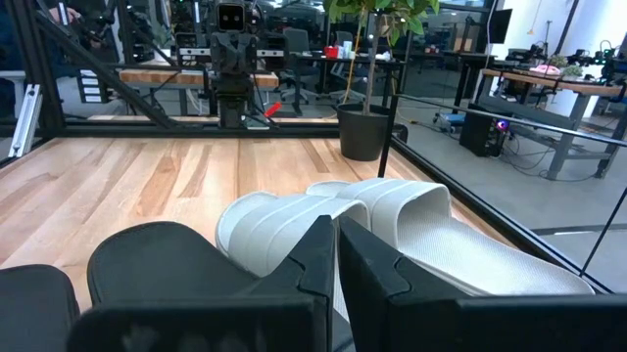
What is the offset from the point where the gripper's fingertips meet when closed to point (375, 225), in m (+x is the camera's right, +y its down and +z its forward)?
(0.043, 0.024, 0.156)

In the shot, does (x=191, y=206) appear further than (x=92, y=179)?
No

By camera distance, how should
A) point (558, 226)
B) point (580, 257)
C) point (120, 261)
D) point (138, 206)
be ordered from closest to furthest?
point (120, 261)
point (138, 206)
point (580, 257)
point (558, 226)

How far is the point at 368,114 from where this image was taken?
601 mm

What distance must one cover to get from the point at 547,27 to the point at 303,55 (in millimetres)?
2856

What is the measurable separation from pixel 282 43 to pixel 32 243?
1.504ft

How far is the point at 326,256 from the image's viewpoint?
0.245ft

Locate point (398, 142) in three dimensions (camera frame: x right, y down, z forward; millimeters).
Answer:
(200, -72, 734)

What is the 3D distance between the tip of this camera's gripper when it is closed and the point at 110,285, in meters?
0.16

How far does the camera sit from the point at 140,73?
155.5 centimetres

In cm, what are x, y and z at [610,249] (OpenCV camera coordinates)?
(180.6, 46.0, 190.6)

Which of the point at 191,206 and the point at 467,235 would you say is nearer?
the point at 467,235

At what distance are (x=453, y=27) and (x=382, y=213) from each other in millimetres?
4375

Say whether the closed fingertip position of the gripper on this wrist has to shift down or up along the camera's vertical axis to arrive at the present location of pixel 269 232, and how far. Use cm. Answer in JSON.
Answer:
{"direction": "down", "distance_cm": 2.4}

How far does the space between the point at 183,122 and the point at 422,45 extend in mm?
4173

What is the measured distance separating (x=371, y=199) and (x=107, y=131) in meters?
0.64

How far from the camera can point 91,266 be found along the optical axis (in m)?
0.21

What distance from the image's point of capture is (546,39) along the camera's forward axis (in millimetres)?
3508

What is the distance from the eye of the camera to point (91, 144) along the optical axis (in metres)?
0.64

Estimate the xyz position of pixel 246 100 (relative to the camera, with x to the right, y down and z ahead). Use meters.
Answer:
(-0.145, -0.165, 0.715)

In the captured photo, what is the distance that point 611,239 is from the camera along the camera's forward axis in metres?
2.01

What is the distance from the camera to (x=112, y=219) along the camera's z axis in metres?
0.40

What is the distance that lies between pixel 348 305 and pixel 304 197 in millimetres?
196

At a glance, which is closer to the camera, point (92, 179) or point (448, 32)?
point (92, 179)

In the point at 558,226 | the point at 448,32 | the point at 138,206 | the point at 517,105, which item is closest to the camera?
the point at 138,206

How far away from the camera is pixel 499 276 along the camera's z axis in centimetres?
24.4

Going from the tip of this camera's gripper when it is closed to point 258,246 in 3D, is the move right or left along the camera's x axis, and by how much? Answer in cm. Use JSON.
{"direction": "left", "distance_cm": 4.9}
